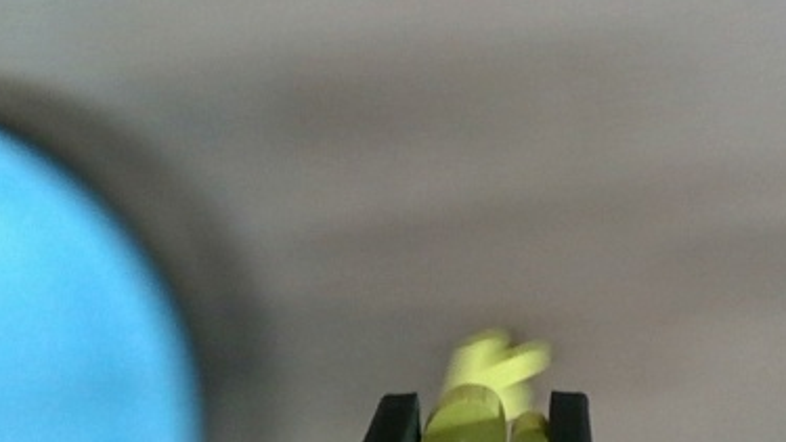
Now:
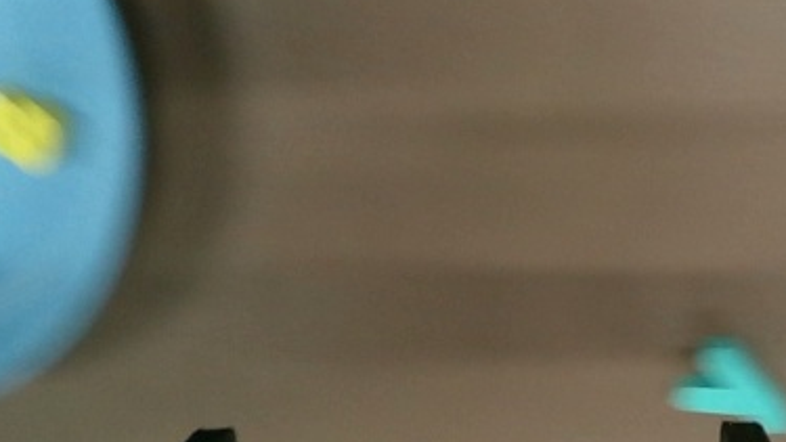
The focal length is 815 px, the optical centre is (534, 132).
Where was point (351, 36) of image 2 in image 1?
[348, 273]
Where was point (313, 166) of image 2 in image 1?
[329, 389]
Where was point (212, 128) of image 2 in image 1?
[235, 367]
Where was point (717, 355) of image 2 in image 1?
out of view
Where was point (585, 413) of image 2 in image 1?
out of view
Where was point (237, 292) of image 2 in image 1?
out of view
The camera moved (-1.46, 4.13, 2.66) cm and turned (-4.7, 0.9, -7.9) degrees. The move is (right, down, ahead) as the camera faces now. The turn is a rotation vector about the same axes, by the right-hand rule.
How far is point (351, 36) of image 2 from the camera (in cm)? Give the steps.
Match in image 1: (348, 273)
Lens distortion: small
With the camera's turn undone = (348, 273) rotated by (4.7, -0.9, 7.9) degrees = (323, 178)
Parallax in y = 178 - 36 = 142 px
Pixels from centre = 178 - 132 = 46 px
Depth = (focal length * move down - pixels from centre * move ahead) / parallax = (815 * 4.13 - 46 * 2.66) / 142 = (3365.95 - 122.36) / 142 = 3243.59 / 142 = 22.8 cm
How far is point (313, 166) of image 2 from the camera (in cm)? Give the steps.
Match in image 1: (329, 389)
Lens distortion: small
With the camera's turn undone = (329, 389) rotated by (4.7, -0.9, 7.9) degrees = (291, 288)
Parallax in y = 288 - 166 = 122 px
Pixels from centre = 288 - 132 = 156 px
Depth = (focal length * move down - pixels from centre * move ahead) / parallax = (815 * 4.13 - 156 * 2.66) / 122 = (3365.95 - 414.96) / 122 = 2950.99 / 122 = 24.2 cm
